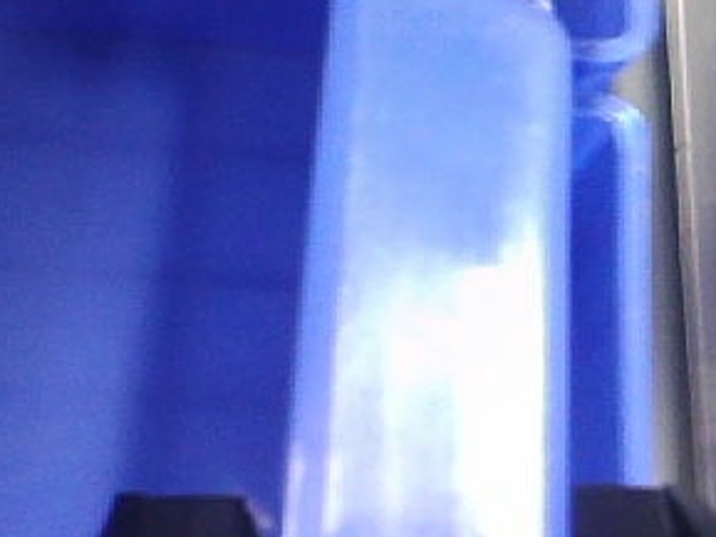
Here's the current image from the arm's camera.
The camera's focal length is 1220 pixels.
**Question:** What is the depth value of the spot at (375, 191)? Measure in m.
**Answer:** It's 0.106 meters away.

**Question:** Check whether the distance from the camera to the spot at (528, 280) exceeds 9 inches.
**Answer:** nope

